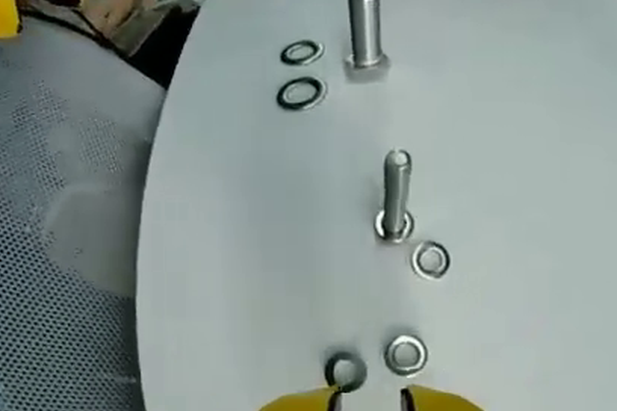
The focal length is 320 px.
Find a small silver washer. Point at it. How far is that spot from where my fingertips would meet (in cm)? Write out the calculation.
Where the fingertips would meet: pixel (383, 380), depth ≈ 12.8 cm
Small silver washer: pixel (403, 342), depth ≈ 14.1 cm
Ahead = object depth - fingertip depth = 14.1 - 12.8 = 1.3 cm
Right of the fingertips ≈ 1.0 cm
Down from the fingertips ≈ -1.3 cm
Total distance = √(ahead² + right² + down²) = √(1.3² + 1.0² + (-1.3)²) = 2.1 cm
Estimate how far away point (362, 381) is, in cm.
13.6
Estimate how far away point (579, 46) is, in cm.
22.2
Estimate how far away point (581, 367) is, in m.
0.127
